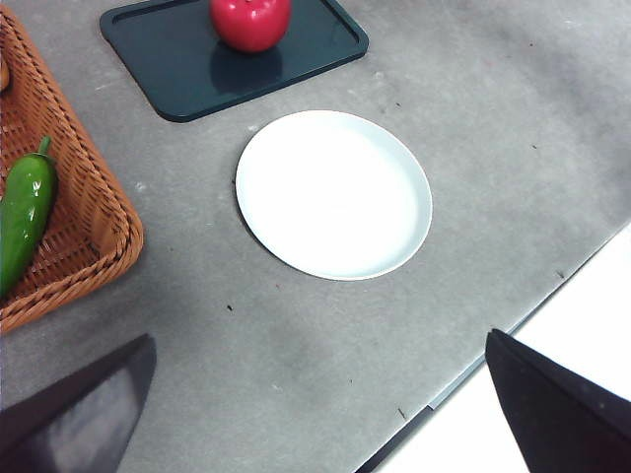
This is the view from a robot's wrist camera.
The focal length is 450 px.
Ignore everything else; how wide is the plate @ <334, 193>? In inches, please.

7.3 in

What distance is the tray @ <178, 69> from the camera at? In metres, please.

0.462 m

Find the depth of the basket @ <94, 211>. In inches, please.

13.1 in

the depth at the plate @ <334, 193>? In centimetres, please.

43.0 cm

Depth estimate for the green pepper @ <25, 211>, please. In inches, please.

12.8 in

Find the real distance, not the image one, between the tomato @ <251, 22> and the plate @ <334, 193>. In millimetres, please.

193 mm

